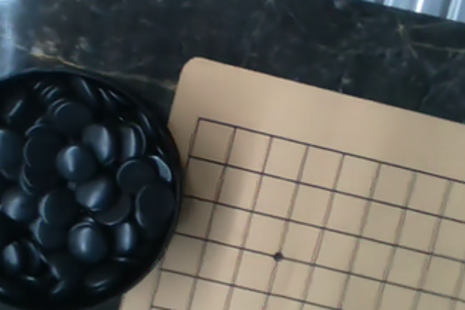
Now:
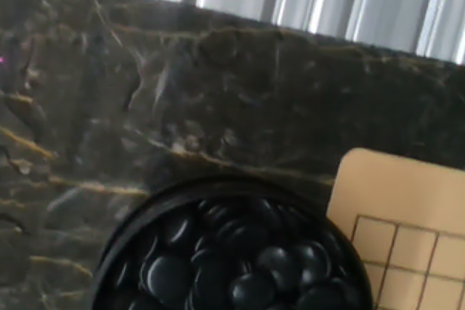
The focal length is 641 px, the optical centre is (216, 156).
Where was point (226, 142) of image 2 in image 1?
[81, 49]
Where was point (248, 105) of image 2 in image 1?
[98, 16]
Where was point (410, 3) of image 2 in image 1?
out of view
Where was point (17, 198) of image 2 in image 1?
out of view
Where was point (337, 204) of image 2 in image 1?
[180, 107]
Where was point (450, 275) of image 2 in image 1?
[283, 175]
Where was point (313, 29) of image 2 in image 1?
out of view
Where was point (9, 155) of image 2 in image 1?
out of view
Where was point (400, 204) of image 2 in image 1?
[237, 108]
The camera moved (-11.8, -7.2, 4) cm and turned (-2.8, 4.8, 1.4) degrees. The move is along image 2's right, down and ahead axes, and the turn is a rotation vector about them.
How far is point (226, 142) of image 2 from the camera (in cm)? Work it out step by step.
Match in image 1: (81, 49)
Lens distortion: small
With the camera's turn undone = (81, 49) rotated by (2.8, -4.8, -1.4) degrees = (19, 18)
Disparity in x = 19 - 226 = -207 px
Pixels from centre = 19 - 216 = -197 px
Depth = (focal length * move right - pixels from centre * move ahead) / disparity = (641 * (-11.8) - (-197) * 4) / (-207) = (-7563.8 - (-788)) / (-207) = -6775.8 / (-207) = 32.7 cm
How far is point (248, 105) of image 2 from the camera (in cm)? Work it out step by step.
Match in image 1: (98, 16)
Lens distortion: small
With the camera's turn undone = (98, 16) rotated by (2.8, -4.8, -1.4) degrees = (36, -17)
Disparity in x = 36 - 248 = -212 px
Pixels from centre = 36 - 216 = -180 px
Depth = (focal length * move right - pixels from centre * move ahead) / disparity = (641 * (-11.8) - (-180) * 4) / (-212) = (-7563.8 - (-720)) / (-212) = -6843.8 / (-212) = 32.3 cm
